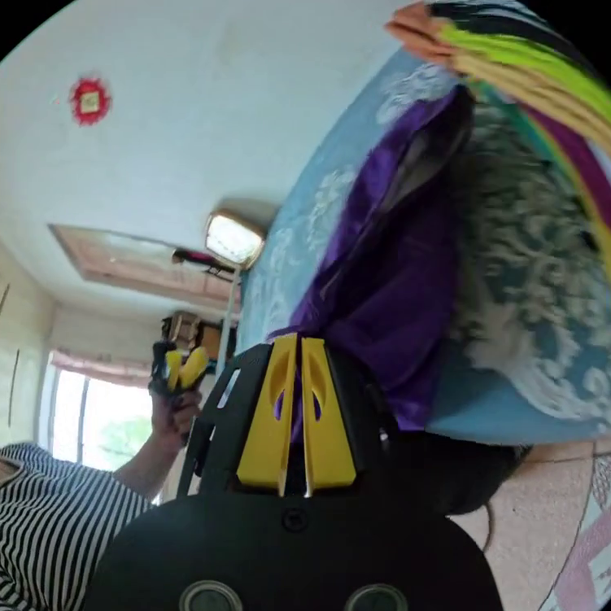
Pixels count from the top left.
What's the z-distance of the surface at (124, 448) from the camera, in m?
It's roughly 2.305 meters from the lens.
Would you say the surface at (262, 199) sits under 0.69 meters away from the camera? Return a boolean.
false
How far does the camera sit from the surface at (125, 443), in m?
About 2.347 meters.
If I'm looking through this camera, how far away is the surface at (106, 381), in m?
Maybe 2.347 meters.
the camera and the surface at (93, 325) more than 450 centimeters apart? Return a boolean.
false
